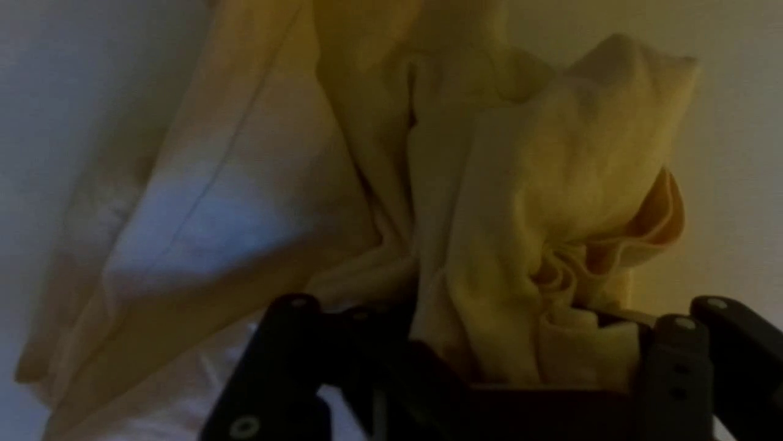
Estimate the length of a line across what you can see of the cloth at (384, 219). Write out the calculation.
Physical size ≈ 20.4 cm
Opposite edges: (68, 219), (682, 219)
Size in pixels = 682 - 68 = 614 px
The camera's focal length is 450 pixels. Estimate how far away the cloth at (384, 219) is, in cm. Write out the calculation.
Distance from the camera = focal length × physical size / size in pixels = 450 × 20.4 / 614 = 15.0 cm
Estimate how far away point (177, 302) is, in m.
0.154
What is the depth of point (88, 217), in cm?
15.6
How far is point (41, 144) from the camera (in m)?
0.158
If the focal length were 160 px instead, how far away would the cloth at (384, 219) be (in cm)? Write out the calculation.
Distance from the camera = focal length × physical size / size in pixels = 160 × 20.4 / 614 = 5.3 cm
